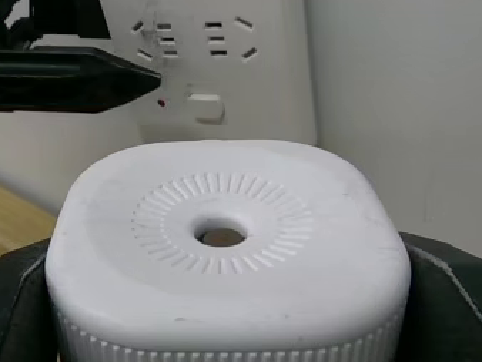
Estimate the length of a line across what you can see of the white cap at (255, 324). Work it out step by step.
Real size ≈ 4.7 cm
Endpoints: (59, 324), (400, 324)
Size in the image = 400 - 59 = 341 px
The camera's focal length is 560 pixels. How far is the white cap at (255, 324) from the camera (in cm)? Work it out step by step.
Depth = focal length × real size / size in the image = 560 × 4.7 / 341 = 7.7 cm
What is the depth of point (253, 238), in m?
0.09
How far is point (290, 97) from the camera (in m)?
0.24
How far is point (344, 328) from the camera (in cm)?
7.1
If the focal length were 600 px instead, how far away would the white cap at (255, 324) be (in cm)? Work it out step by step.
Depth = focal length × real size / size in the image = 600 × 4.7 / 341 = 8.3 cm
